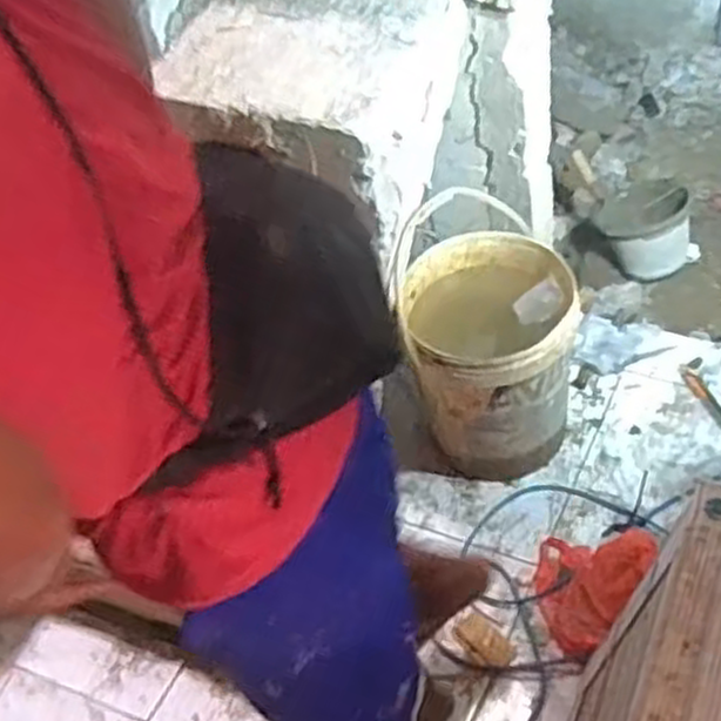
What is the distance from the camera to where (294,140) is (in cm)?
143.5

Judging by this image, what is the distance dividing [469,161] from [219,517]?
136.4cm

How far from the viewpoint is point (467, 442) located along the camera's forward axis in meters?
1.621

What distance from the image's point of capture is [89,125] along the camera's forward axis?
52.2cm

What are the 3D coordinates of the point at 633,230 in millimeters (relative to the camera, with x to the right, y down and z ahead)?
(637, -300, 2067)

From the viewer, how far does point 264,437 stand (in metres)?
0.620

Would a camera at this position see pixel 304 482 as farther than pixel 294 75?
No

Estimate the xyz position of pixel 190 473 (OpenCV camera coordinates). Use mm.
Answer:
(-108, 76, 613)

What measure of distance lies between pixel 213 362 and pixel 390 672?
40.2cm

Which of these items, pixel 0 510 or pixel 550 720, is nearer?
pixel 0 510

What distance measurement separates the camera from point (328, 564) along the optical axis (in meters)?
0.759

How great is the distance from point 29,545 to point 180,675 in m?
1.241

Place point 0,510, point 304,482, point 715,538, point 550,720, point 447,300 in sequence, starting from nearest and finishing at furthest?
point 0,510, point 304,482, point 715,538, point 550,720, point 447,300

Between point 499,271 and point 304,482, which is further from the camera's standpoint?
point 499,271

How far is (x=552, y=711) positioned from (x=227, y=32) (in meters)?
1.237

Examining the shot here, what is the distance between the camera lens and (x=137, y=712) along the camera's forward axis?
61.46 inches

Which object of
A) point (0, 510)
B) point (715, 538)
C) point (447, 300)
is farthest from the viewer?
point (447, 300)

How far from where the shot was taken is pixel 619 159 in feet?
8.584

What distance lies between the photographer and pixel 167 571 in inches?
26.47

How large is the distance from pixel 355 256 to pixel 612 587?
3.351 ft

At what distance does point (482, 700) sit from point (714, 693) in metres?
0.712

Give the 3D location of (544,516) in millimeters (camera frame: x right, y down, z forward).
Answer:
(349, 296, 1668)

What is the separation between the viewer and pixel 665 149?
2623 mm
